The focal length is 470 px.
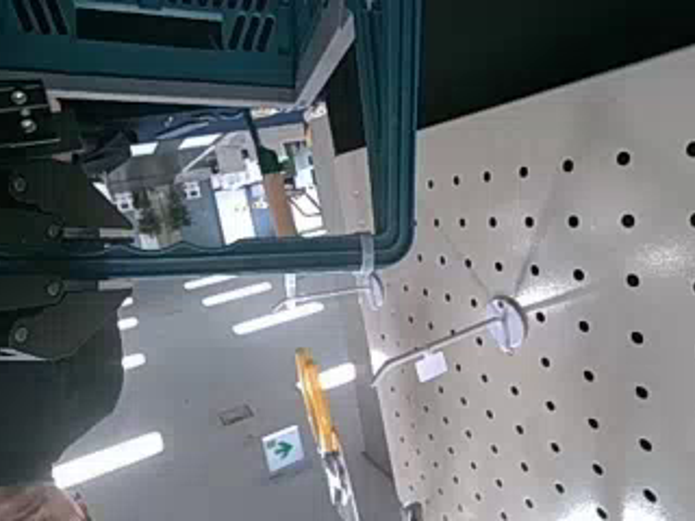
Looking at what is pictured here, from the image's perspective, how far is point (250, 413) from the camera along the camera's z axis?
3.588 meters

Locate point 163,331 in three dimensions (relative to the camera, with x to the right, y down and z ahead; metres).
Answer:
(-1.706, 0.657, 4.284)

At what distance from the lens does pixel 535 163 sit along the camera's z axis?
262mm

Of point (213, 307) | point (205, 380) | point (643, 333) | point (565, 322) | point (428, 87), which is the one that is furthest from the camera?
point (213, 307)

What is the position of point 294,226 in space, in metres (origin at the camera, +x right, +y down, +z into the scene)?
(-0.048, -0.030, 0.424)

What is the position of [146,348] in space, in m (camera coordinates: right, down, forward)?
(-1.799, 0.789, 4.115)

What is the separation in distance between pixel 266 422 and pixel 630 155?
363.2 cm

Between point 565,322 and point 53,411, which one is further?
point 53,411

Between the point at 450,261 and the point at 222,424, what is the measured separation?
3552 mm

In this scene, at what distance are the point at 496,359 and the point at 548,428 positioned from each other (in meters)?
0.053

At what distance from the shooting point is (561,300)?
0.879ft

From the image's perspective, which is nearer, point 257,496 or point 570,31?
point 570,31

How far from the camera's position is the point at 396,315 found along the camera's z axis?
0.439m

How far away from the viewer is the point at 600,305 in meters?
0.247

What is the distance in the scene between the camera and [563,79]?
257 mm

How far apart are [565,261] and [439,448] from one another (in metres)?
0.241

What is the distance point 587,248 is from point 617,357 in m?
0.058

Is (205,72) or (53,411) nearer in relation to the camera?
(205,72)

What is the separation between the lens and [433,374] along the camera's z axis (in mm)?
283

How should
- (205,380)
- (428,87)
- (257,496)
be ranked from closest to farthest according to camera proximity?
(428,87)
(257,496)
(205,380)

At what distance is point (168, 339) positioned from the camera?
4.203 meters

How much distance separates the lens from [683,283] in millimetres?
209

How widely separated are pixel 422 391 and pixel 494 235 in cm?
18.7
